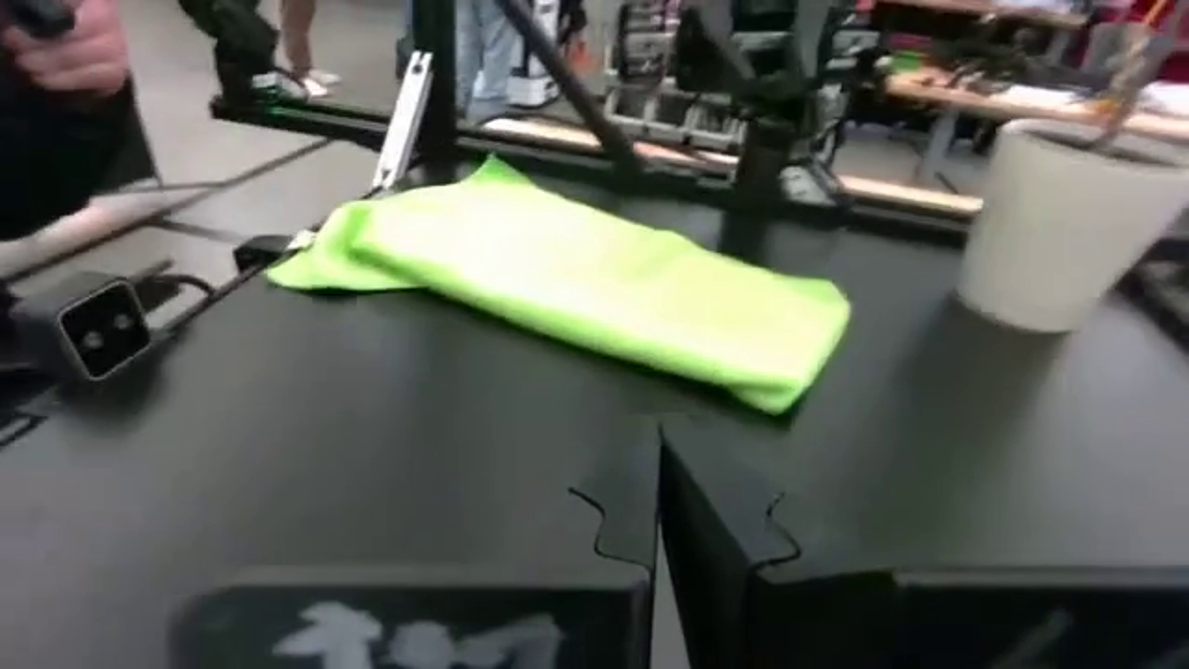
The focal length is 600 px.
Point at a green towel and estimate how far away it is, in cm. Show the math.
Pixel: (604, 281)
Opposite edges: (338, 209), (838, 339)
Size in pixels = √((838 - 338)² + (339 - 209)²) = 517 px
Physical size ≈ 37.8 cm
Depth = focal length · physical size / size in pixels = 600 · 37.8 / 517 = 43.9 cm
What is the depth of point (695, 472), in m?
0.080
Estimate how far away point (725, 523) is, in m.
0.067
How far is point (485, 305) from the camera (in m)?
0.414
